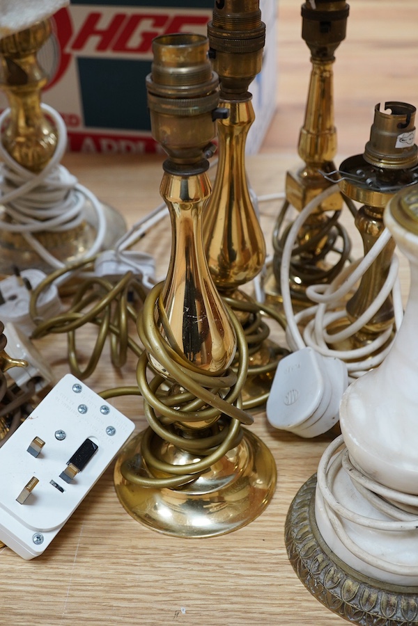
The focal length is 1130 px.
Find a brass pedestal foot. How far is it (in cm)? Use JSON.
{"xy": [202, 494], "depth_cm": 66.2}
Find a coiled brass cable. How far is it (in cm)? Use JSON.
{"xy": [184, 407], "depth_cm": 63.8}
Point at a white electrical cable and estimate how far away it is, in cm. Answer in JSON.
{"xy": [336, 303], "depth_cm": 80.7}
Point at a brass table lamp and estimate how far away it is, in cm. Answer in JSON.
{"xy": [191, 336], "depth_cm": 62.1}
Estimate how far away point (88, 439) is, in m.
0.665
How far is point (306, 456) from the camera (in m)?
0.714
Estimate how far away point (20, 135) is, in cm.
87.9
